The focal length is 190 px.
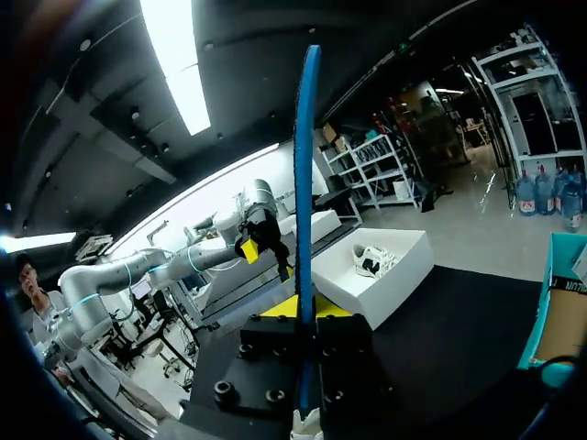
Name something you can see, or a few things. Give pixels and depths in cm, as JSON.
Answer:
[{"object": "insole", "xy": [304, 203], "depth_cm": 8.7}]

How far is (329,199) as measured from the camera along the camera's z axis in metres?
3.602

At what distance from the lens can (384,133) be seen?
9.127 feet

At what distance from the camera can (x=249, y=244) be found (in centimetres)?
32.4

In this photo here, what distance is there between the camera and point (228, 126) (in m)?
3.919

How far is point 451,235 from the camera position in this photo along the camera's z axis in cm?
180.4

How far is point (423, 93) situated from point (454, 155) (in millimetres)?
1852

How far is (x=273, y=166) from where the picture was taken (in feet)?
15.567

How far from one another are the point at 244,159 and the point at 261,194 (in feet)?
14.649

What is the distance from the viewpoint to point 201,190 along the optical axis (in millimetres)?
4183

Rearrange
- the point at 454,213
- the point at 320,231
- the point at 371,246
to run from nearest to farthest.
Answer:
1. the point at 371,246
2. the point at 320,231
3. the point at 454,213

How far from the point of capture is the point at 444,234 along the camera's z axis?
1917 millimetres

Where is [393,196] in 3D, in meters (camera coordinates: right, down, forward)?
(1.852, -0.629, 3.860)

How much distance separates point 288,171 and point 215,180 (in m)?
1.870

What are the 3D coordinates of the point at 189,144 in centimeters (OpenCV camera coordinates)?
(-270.2, -186.1, 352.7)

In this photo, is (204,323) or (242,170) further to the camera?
(242,170)

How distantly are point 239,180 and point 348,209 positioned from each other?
106.81 inches

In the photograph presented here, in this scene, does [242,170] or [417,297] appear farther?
[242,170]
